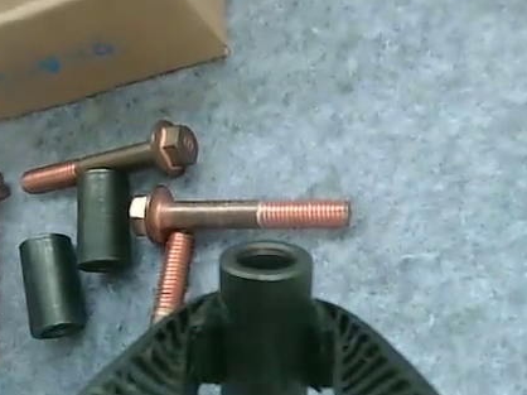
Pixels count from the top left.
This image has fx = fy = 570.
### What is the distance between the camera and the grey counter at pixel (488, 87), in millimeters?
It's 185 mm away.

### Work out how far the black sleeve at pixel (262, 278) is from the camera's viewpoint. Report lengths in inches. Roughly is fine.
Roughly 4 in from the viewpoint.

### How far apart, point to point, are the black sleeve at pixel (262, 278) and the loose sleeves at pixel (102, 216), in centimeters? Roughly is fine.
Somewhere around 12 cm.

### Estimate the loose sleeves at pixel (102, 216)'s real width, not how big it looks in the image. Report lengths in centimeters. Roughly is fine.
Roughly 2 cm.

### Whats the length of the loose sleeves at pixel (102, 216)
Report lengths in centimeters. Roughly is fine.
Approximately 4 cm.

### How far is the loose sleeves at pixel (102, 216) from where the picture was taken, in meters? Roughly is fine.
I'd say 0.20 m.

